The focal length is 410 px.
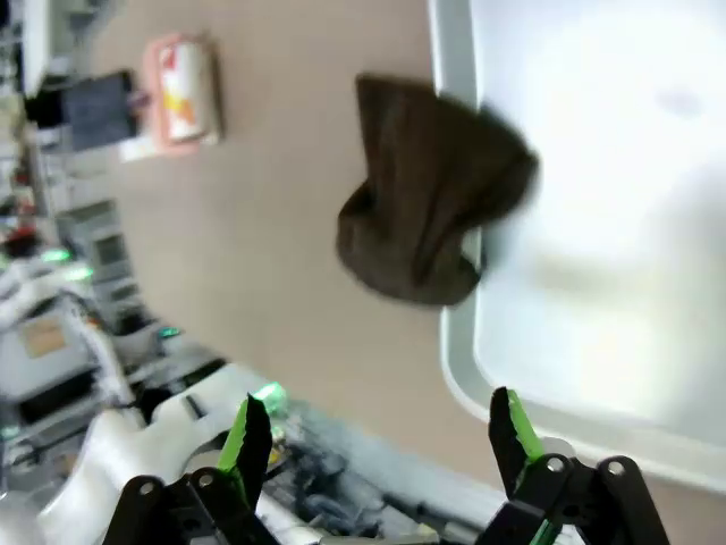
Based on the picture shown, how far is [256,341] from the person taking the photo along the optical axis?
0.53m

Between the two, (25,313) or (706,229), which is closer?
(706,229)

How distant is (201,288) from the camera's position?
1.942ft

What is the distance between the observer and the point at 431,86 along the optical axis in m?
0.26

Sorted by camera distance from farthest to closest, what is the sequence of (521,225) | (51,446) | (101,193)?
(101,193) → (51,446) → (521,225)

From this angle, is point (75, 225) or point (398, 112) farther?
point (75, 225)

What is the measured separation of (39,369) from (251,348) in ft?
16.99

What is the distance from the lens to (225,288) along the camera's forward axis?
54.1cm

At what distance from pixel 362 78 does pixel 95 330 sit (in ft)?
7.33

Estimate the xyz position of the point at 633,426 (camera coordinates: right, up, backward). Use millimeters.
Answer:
(192, -104, -237)

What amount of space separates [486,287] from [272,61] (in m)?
0.27

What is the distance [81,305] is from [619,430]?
8.392ft

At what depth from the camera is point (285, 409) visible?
2.687 feet

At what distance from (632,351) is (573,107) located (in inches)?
6.20

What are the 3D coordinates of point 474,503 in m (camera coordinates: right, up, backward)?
(0.180, -0.361, -0.587)

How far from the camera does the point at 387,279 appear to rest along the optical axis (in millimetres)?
268

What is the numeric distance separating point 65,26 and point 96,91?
132.9cm

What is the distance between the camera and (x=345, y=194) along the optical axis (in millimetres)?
342

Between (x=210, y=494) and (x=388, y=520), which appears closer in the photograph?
(x=210, y=494)

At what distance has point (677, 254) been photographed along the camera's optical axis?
0.19 meters

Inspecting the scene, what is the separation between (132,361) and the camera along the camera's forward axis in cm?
207.5

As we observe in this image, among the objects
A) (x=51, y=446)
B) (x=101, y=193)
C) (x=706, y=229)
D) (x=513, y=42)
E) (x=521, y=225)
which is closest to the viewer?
(x=706, y=229)

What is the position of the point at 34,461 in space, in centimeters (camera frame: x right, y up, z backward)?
(-168.7, -93.2, -149.1)
